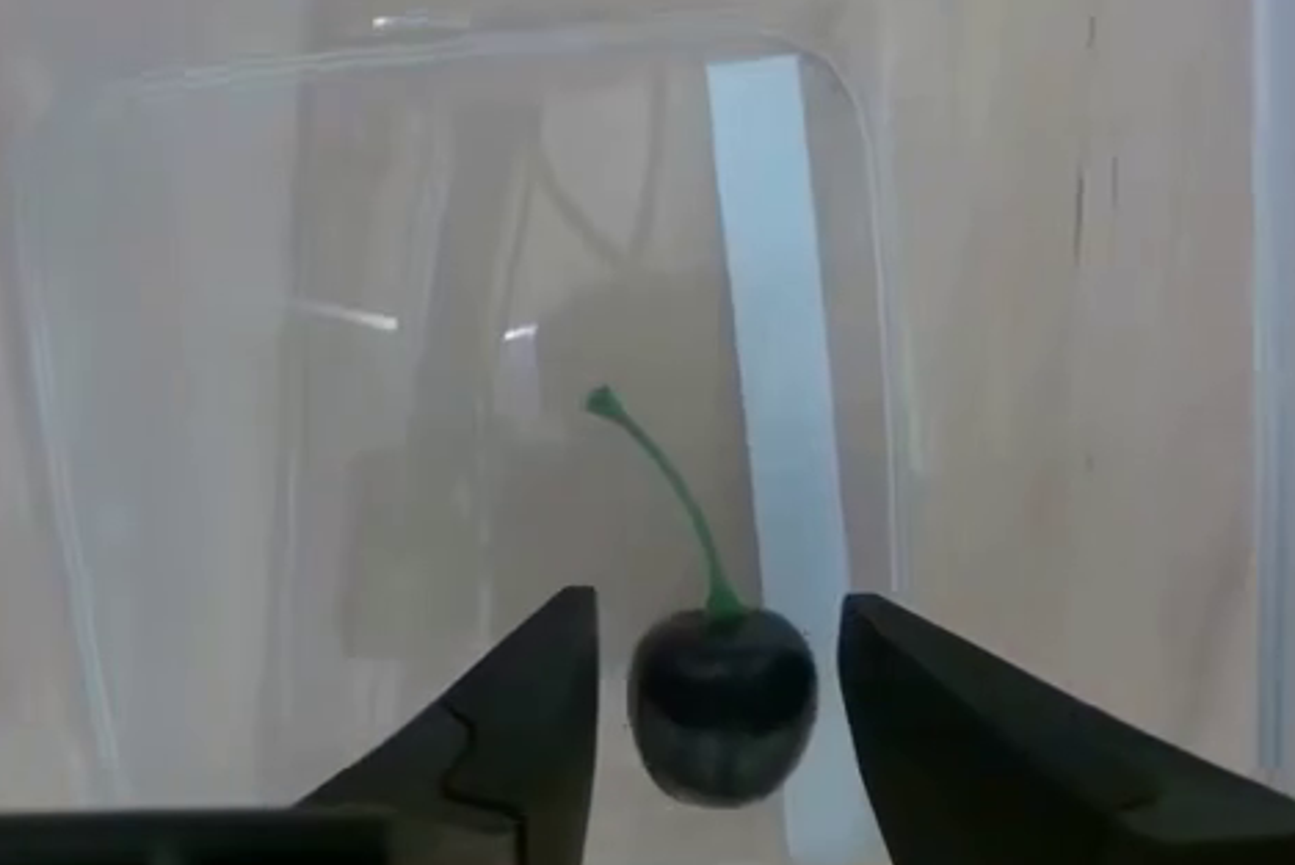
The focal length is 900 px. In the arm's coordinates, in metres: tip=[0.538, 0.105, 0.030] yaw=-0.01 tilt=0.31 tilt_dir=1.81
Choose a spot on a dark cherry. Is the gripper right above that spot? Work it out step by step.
Dark cherry: at (722, 681)
Spot straight below the gripper: (711, 631)
Offset right in the image ≈ 0.001 m
Offset up in the image ≈ -0.005 m
Image right, in the arm's axes = (cos(yaw), sin(yaw)) = (cos(-0.01), sin(-0.01)) = (1.000, -0.010)
Image up, in the arm's axes = (-sin(yaw), cos(yaw)) = (0.010, 1.000)
Move = offset right · image right + offset up · image up = 0.001 · (1.000, -0.010) + (-0.005) · (0.010, 1.000) = (0.001, -0.005) m
Target = tip + move = (0.538, 0.105) + (0.001, -0.005) = (0.539, 0.100) m
Distance to move = √(0.001² + (-0.005)²) = 0.005 m
Lined up (within 0.02 m)? 0.005 < 0.02, so yes
